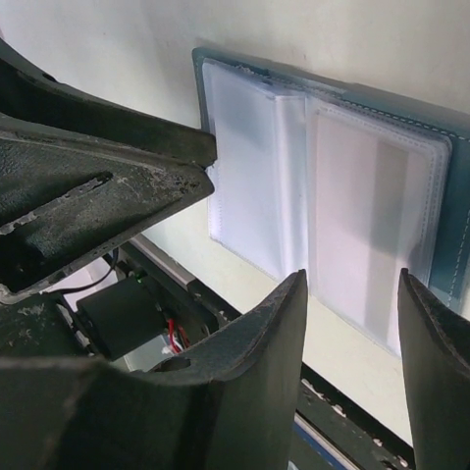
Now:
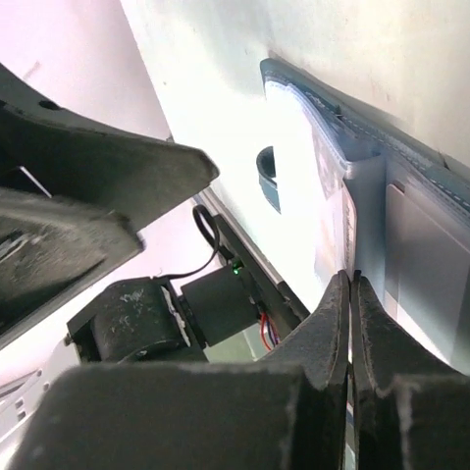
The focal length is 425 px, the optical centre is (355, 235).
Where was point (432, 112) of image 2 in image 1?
[341, 55]
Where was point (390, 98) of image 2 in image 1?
[308, 54]
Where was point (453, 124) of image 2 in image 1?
[357, 59]
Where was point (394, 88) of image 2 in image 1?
[312, 45]
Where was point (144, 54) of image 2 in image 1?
hidden
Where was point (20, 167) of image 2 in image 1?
out of view
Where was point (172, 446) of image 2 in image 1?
on the gripper
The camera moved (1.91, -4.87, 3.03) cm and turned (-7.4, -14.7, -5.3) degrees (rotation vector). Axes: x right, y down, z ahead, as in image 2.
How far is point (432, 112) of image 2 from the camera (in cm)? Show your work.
In image 1: (341, 55)
Lens distortion: small
Corrected for the turn = (341, 55) rotated by (7.4, 14.7, 5.3) degrees = (476, -16)
Disparity in y = -16 - 112 = -128 px
Pixels from centre = -16 - 235 = -251 px
Depth = (focal length · move down - pixels from centre · move ahead) / disparity = (425 · (-4.87) - (-251) · 3.03) / (-128) = (-2069.75 - (-760.53)) / (-128) = -1309.22 / (-128) = 10.2 cm
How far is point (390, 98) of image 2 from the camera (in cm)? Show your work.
In image 1: (308, 54)
Lens distortion: small
Corrected for the turn = (308, 54) rotated by (7.4, 14.7, 5.3) degrees = (439, -16)
Disparity in y = -16 - 98 = -114 px
Pixels from centre = -16 - 235 = -251 px
Depth = (focal length · move down - pixels from centre · move ahead) / disparity = (425 · (-4.87) - (-251) · 3.03) / (-114) = (-2069.75 - (-760.53)) / (-114) = -1309.22 / (-114) = 11.5 cm
